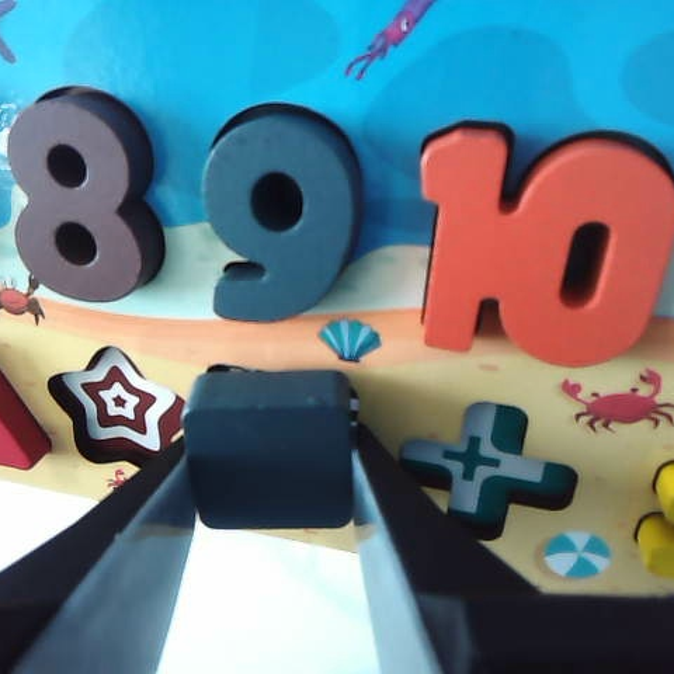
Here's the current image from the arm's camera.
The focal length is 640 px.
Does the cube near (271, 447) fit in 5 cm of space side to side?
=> Yes.
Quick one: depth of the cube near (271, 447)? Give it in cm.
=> Around 11.3 cm.
